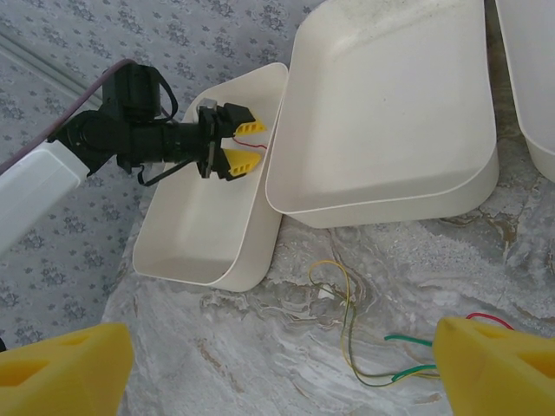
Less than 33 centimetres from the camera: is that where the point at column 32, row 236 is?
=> no
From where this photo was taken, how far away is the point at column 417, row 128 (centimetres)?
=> 41.8
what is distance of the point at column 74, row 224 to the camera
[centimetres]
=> 74.0
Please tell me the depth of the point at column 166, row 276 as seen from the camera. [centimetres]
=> 52.7
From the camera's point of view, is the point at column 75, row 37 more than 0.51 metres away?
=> yes
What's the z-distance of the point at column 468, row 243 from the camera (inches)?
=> 13.1
